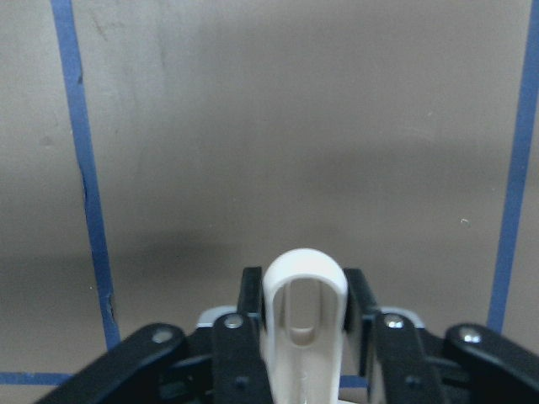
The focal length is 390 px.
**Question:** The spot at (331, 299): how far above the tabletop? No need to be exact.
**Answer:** 8 cm

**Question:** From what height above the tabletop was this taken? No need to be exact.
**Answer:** 21 cm

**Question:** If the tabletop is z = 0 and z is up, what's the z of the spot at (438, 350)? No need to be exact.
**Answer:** 12 cm

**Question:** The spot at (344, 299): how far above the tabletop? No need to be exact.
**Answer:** 9 cm

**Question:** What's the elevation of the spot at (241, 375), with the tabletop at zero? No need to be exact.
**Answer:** 14 cm

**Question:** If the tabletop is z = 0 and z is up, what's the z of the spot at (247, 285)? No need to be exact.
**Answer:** 9 cm

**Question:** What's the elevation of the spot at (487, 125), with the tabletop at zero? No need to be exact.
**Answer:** 0 cm

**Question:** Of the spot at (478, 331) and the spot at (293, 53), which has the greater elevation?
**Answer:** the spot at (478, 331)

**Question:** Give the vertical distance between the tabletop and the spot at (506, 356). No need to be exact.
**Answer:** 13 cm

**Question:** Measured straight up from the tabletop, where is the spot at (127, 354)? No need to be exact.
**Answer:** 13 cm

